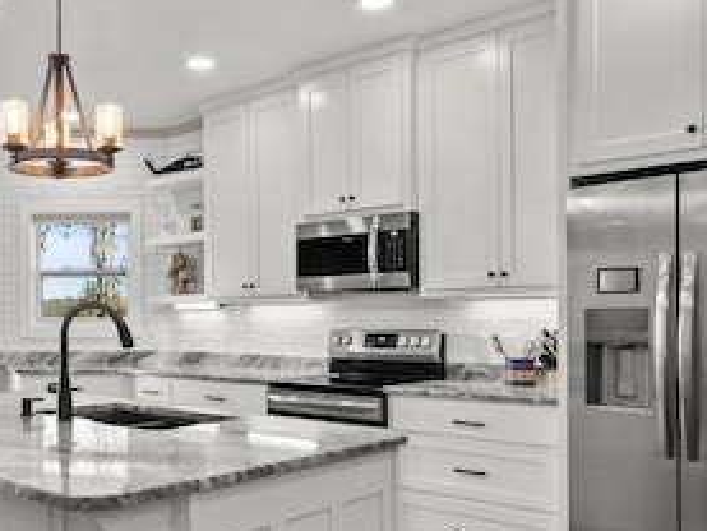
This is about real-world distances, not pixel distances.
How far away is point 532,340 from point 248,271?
181 centimetres

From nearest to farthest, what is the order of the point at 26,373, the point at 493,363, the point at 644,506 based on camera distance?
the point at 644,506
the point at 493,363
the point at 26,373

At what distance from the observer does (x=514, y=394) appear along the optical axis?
3.74 metres

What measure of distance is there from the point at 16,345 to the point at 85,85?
7.15 ft

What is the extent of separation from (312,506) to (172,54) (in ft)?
10.3

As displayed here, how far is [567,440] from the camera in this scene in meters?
3.34

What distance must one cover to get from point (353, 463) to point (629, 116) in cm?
180

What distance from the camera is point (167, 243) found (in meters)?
5.82

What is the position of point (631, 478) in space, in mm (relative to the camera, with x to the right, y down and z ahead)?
(993, 793, 3161)

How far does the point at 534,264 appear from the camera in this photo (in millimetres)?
4096

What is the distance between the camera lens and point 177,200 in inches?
240

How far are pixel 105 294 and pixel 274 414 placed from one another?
2257 mm

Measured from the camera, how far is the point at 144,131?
242 inches

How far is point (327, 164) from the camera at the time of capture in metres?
4.79

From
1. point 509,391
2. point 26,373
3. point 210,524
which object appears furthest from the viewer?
point 26,373

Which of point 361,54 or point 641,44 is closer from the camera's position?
point 641,44

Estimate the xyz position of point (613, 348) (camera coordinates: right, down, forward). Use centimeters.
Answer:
(96, 33, 331)

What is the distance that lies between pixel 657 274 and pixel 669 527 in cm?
90

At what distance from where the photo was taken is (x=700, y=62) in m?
3.16

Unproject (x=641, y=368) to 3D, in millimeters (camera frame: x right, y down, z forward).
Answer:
(1047, 398, 3252)

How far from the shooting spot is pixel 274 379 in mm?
4638

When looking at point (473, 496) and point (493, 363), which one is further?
point (493, 363)

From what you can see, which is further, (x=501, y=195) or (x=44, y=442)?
(x=501, y=195)
